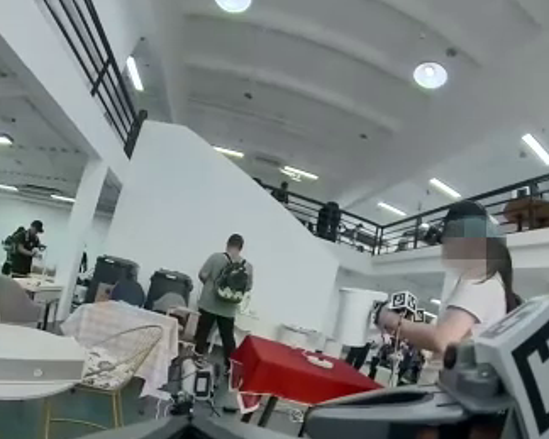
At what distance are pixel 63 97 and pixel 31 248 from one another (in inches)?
109.73

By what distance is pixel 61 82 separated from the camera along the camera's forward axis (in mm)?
1892

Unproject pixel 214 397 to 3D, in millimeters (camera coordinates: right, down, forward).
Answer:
(-465, 1601, 1909)

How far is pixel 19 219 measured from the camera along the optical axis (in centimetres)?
437.4

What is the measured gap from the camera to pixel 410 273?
18.418 ft

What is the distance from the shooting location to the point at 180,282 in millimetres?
3111

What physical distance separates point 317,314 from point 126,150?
4421mm

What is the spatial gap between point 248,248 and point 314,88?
4202 millimetres

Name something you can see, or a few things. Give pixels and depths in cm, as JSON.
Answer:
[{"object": "box", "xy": [33, 368], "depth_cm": 32.9}]

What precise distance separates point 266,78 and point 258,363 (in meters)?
6.336

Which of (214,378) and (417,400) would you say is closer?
(417,400)

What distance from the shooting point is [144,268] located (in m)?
3.630

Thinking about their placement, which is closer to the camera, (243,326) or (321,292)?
(243,326)

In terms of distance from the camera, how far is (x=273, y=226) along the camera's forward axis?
4.459 meters

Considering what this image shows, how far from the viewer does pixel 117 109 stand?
3.589 m

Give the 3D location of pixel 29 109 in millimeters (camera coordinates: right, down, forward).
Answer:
(-2813, -1642, 2284)

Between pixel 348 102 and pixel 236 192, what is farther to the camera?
pixel 348 102

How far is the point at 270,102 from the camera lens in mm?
6739
